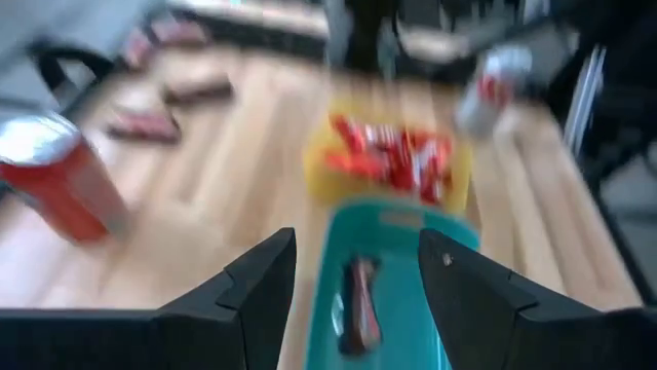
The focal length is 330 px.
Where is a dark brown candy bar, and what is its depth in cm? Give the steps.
Location: (138, 124)
Opposite edges: (109, 122), (179, 129)
Apparent span = sqrt((179 - 109)^2 + (129 - 122)^2) = 70 px
True span ≈ 8.9 cm
Distance from the camera = focal length * true span / apparent span = 330 * 8.9 / 70 = 42.0 cm
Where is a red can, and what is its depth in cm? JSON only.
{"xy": [53, 171], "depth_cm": 25.4}
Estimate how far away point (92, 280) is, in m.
0.315
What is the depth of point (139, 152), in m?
0.416
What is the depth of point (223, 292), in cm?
6.5
